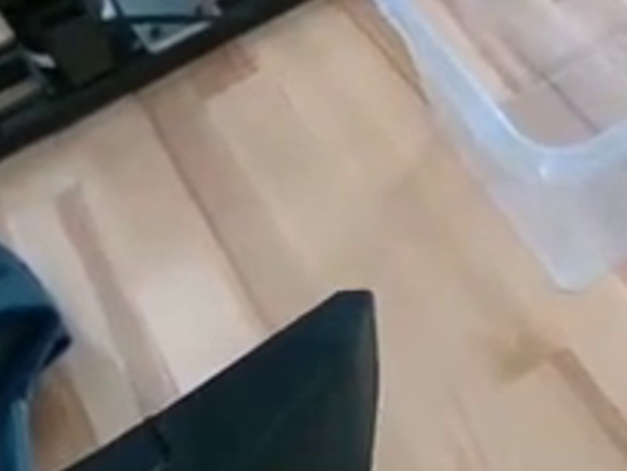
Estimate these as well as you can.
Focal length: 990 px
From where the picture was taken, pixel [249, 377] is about 9 centimeters away.
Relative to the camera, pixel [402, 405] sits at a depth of 51 centimeters.
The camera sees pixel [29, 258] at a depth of 62 centimeters.
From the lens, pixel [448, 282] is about 54 centimeters away.
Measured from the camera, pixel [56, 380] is 57 centimeters away.
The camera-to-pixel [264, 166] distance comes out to 61 centimeters.
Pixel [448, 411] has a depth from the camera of 50 centimeters.
